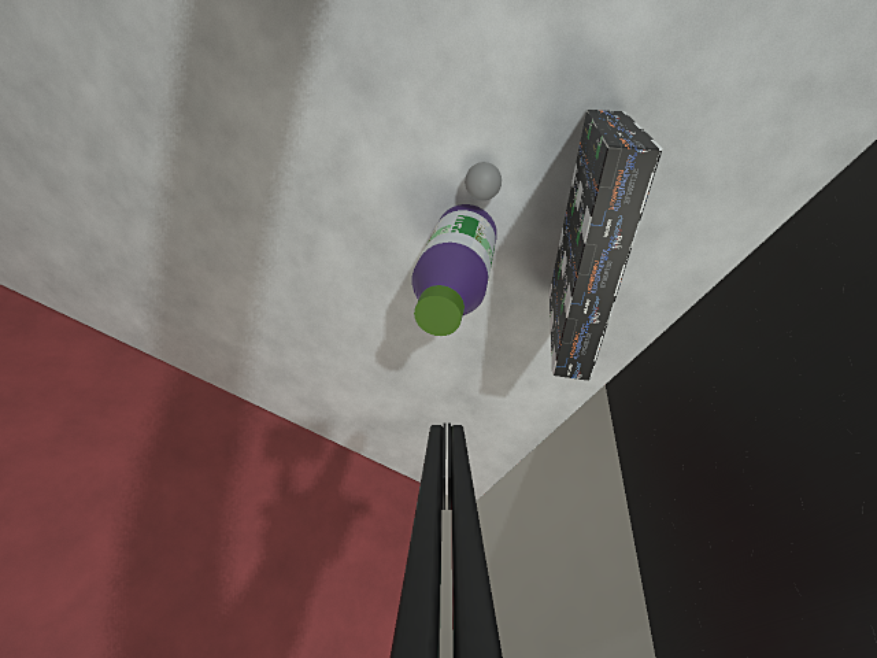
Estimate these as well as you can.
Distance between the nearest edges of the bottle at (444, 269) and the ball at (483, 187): 0.011 m
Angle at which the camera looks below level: 53°
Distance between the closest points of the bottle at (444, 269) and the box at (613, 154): 0.052 m
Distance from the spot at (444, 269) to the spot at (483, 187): 0.084 m
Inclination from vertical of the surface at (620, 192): 90°
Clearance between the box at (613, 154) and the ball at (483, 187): 0.053 m
